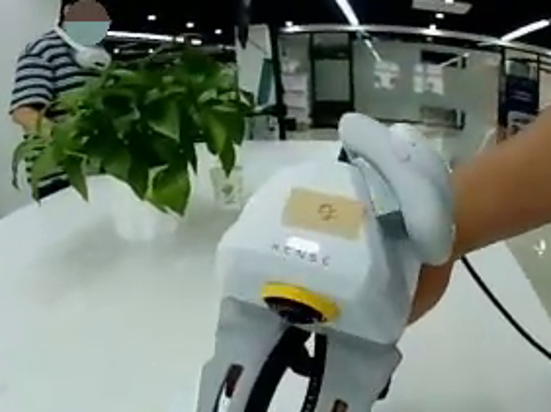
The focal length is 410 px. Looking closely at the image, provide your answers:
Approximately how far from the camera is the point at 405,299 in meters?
0.141

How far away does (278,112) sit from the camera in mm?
2059

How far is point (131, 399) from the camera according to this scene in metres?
0.310

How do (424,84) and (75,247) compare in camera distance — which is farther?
(424,84)

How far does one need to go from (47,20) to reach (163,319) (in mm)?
3512

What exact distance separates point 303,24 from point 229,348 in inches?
266.11

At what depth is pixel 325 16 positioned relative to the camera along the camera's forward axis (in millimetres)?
5953

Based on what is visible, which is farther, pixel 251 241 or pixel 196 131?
pixel 196 131

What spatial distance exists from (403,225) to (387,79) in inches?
261.61

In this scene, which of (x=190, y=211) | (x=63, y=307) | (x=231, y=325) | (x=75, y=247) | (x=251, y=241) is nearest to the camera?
(x=251, y=241)

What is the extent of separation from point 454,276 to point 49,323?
0.535 meters

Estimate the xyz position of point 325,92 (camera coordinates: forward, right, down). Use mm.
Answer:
(6483, 805, -1851)

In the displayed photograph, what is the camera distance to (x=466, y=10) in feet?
16.871

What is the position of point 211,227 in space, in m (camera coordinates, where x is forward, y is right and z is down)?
(0.736, -0.113, 0.037)

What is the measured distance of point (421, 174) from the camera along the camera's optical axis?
4.97 inches

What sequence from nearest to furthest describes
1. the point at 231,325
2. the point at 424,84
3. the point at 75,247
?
the point at 231,325, the point at 75,247, the point at 424,84

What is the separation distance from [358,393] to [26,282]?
580 millimetres

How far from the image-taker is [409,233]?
5.18 inches

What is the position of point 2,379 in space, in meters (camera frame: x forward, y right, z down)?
(0.327, -0.280, 0.163)

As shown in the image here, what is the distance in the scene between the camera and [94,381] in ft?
1.088

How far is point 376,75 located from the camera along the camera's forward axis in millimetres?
6230

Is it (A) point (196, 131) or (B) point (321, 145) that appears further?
(B) point (321, 145)

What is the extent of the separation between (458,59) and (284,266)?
680.8cm
